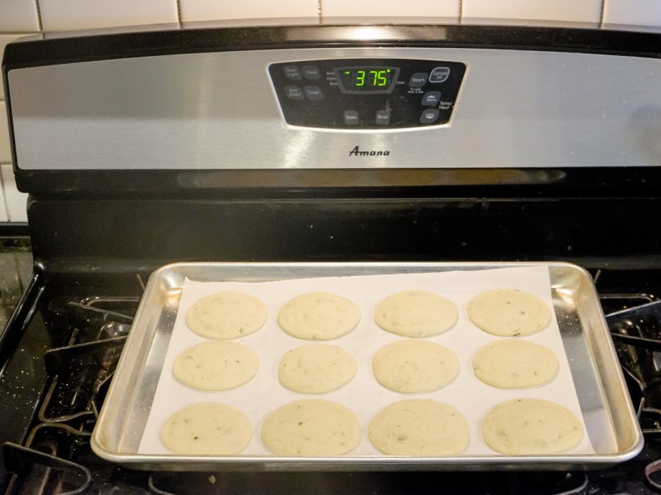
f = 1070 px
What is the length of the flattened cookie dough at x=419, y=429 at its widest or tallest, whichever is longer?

At its longest, the flattened cookie dough at x=419, y=429 measures roughly 88 mm.

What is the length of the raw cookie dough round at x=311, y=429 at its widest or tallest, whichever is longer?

At its longest, the raw cookie dough round at x=311, y=429 measures roughly 87 mm.

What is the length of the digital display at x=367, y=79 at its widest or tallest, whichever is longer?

At its longest, the digital display at x=367, y=79 measures roughly 55 mm.

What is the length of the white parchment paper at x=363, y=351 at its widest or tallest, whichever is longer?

At its longest, the white parchment paper at x=363, y=351 measures roughly 387 mm.

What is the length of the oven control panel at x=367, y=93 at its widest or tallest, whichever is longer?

At its longest, the oven control panel at x=367, y=93 measures roughly 172 mm.

